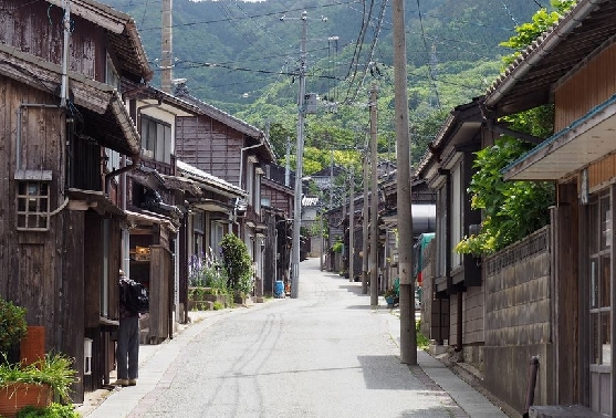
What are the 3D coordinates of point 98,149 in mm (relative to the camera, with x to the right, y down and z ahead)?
(-3581, -1014, 20229)

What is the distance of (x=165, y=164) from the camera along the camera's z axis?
114ft

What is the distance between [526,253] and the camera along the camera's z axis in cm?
1616

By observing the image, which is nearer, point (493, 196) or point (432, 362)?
point (493, 196)

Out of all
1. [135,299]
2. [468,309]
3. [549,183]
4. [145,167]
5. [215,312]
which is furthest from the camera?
[215,312]

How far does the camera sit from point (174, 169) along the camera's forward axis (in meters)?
35.6

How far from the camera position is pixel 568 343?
14.0 m

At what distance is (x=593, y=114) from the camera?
9936 millimetres

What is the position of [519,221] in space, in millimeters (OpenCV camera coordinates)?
(3039, 183, 17109)

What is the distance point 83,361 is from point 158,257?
10.8 m

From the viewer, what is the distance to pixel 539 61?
42.9ft

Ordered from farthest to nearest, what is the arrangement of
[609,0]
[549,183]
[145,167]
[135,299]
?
1. [145,167]
2. [135,299]
3. [549,183]
4. [609,0]

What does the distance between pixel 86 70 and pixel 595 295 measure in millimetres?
11178

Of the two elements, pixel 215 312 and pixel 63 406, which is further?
pixel 215 312

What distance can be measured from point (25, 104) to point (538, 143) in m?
6.97

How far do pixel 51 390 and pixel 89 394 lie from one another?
11.5 ft

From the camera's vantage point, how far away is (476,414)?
55.1 feet

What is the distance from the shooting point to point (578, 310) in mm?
13887

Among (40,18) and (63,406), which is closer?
(63,406)

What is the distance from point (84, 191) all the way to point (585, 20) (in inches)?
300

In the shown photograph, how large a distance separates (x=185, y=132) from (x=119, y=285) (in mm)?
30452

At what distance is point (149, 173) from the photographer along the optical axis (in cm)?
3036

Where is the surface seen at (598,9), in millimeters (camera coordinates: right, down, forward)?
(2692, -1848, 11017)
